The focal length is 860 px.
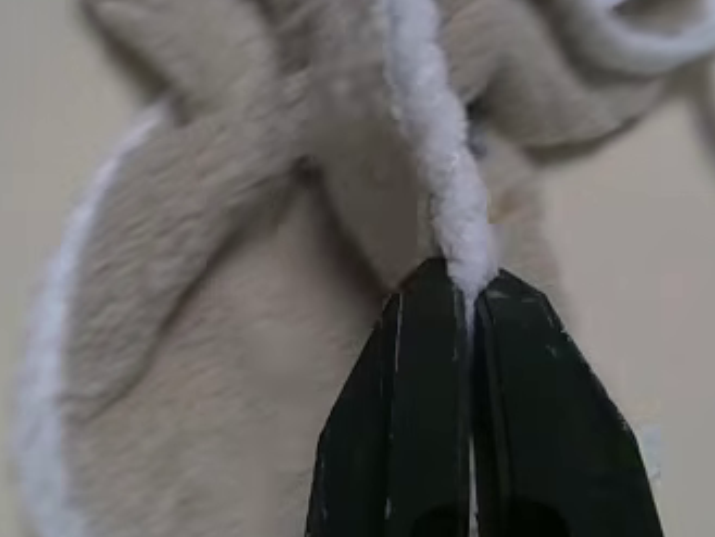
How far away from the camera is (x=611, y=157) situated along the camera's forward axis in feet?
0.758

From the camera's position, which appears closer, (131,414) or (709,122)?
(131,414)

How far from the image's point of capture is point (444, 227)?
130mm

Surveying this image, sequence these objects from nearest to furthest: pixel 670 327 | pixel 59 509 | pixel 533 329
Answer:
1. pixel 533 329
2. pixel 59 509
3. pixel 670 327

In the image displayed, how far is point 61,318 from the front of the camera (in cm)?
16.8

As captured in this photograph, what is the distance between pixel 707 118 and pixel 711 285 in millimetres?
52

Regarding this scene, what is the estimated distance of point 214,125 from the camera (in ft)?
0.557

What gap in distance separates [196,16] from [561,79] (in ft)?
0.286

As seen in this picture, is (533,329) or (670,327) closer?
(533,329)

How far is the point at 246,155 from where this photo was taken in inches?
6.61

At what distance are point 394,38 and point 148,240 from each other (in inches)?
2.52

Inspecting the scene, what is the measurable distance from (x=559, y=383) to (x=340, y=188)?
0.245ft

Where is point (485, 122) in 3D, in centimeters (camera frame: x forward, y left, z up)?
(19.8, -3.0, 3.4)

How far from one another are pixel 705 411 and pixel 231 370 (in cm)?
12.2

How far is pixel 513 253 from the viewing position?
19.3cm

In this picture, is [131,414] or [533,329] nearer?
[533,329]

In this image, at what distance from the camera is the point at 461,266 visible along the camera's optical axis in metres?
0.125

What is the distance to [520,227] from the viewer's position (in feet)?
0.642

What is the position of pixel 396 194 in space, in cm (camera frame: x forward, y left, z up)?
(15.0, -0.7, 1.3)

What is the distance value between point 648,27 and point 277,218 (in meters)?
0.116

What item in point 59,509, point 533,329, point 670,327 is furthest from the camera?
point 670,327

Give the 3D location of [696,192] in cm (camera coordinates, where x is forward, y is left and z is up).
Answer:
(23.8, -9.5, 2.1)

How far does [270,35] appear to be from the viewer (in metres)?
0.176
